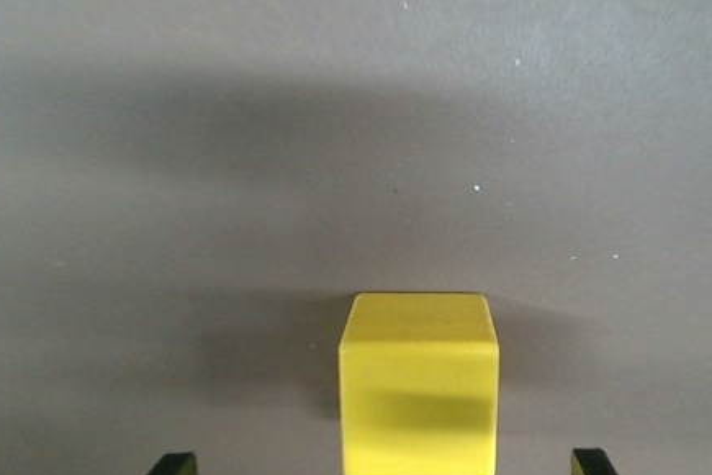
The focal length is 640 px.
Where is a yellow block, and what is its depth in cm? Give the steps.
Pixel: (418, 352)
Edges: (341, 388), (496, 388)
Apparent span = 496 - 341 = 155 px
Real span ~ 4.9 cm
Depth = focal length * real span / apparent span = 640 * 4.9 / 155 = 20.2 cm
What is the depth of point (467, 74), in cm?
22.3
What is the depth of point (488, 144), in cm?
22.9
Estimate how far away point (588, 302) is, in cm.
24.3
